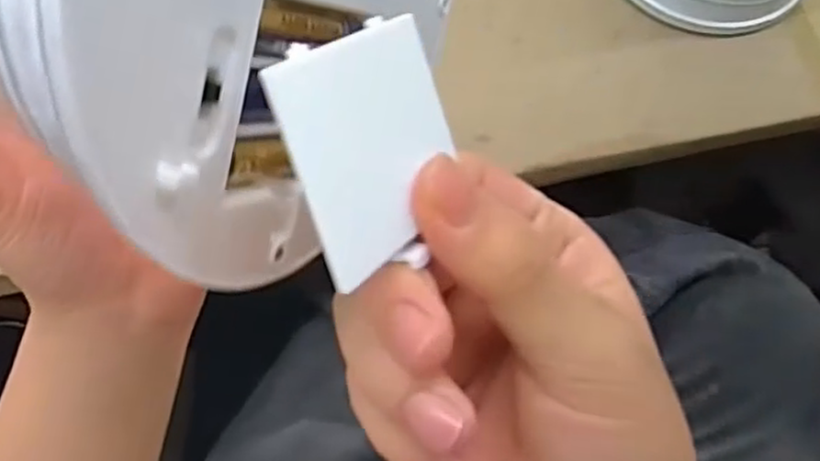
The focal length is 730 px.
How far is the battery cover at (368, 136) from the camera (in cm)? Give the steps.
Edge pixels: (333, 41), (415, 268)
Actual size ≈ 5.3 cm
Size in pixels = √((415 - 333)² + (268 - 41)²) = 241 px
Distance = focal length · actual size / size in pixels = 730 · 5.3 / 241 = 16.1 cm
